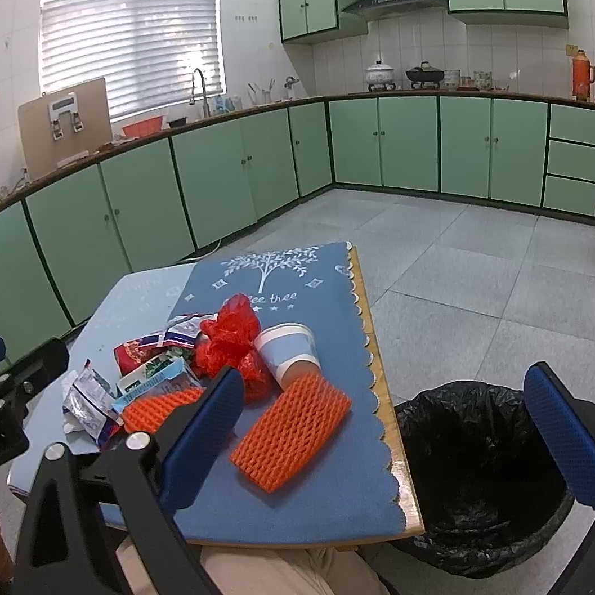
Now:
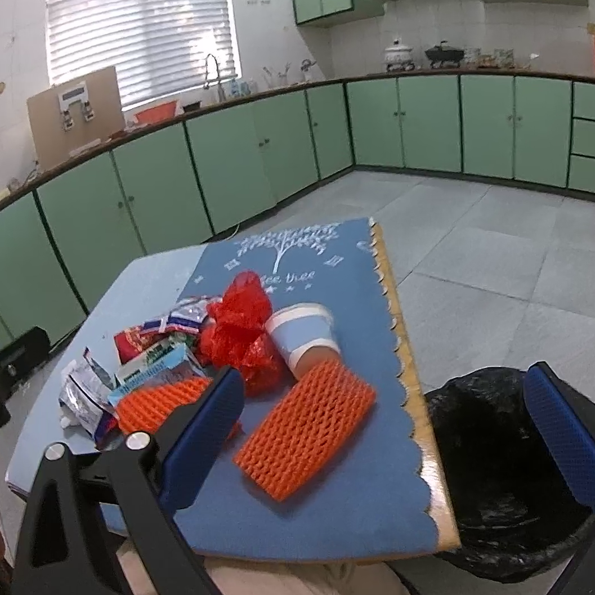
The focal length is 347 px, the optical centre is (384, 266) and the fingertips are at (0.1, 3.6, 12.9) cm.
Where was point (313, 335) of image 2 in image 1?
[296, 351]
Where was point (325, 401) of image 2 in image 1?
[307, 408]
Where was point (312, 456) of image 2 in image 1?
[297, 454]
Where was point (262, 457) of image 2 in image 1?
[254, 455]
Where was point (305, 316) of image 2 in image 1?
[289, 334]
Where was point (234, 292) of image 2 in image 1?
[227, 313]
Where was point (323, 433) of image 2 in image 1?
[306, 434]
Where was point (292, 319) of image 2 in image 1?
[278, 337]
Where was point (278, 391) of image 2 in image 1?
[266, 400]
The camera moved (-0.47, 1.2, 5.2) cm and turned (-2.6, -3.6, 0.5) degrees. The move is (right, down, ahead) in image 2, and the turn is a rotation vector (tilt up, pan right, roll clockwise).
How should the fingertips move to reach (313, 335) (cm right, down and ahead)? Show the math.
In image 1: (296, 351)
Lens distortion: small
Corrected for the turn = (296, 351) rotated by (2.6, 3.6, -0.5) degrees = (320, 334)
Disparity in x = 320 - 313 = 7 px, too small to triangulate
Depth ≈ 32.6 cm
Right of the camera ≈ -6.9 cm
Down from the camera ≈ 6.7 cm
Offset = (right, down, depth) - fingertips = (-6.9, 6.7, 32.6) - (0.1, 3.6, 12.9) = (-7.0, 3.1, 19.7) cm
Between the fingers? no
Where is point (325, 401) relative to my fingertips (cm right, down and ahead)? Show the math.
In image 1: (307, 408)
Lens distortion: too large to triangulate
Depth ≈ 27.9 cm
Right of the camera ≈ -5.1 cm
Down from the camera ≈ 11.5 cm
Offset = (right, down, depth) - fingertips = (-5.1, 11.5, 27.9) - (0.1, 3.6, 12.9) = (-5.2, 7.9, 15.0) cm
Between the fingers? no
